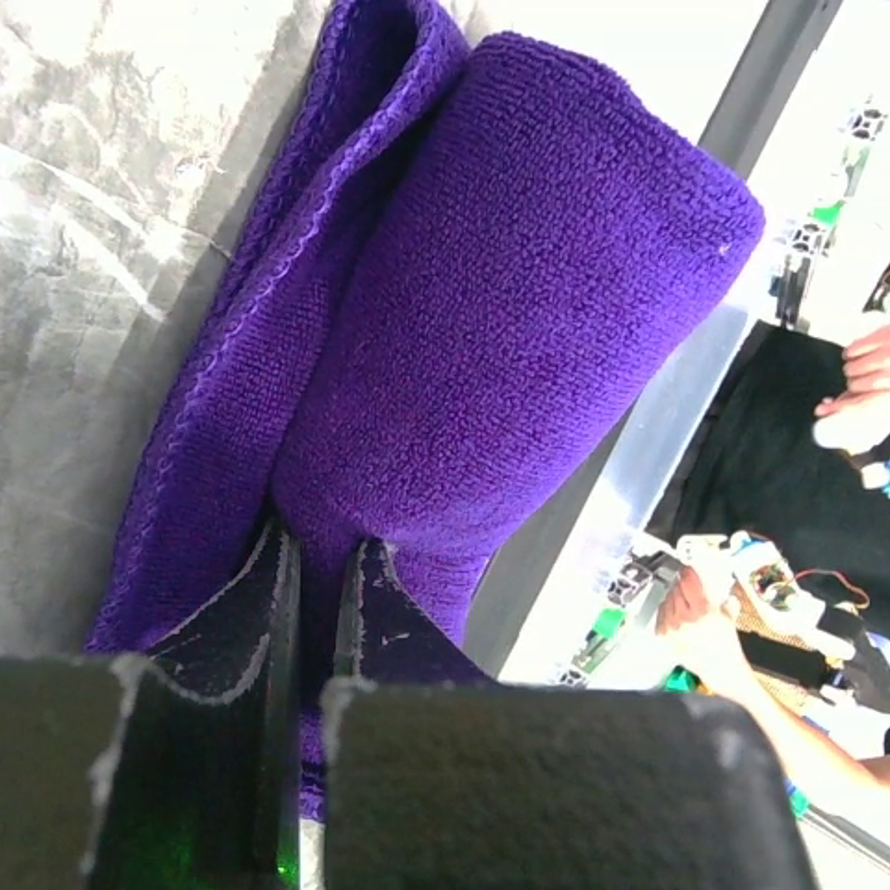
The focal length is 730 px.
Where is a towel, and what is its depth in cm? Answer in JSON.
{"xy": [483, 245], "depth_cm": 11.3}
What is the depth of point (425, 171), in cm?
11.8
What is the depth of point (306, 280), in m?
0.122
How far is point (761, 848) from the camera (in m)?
0.029
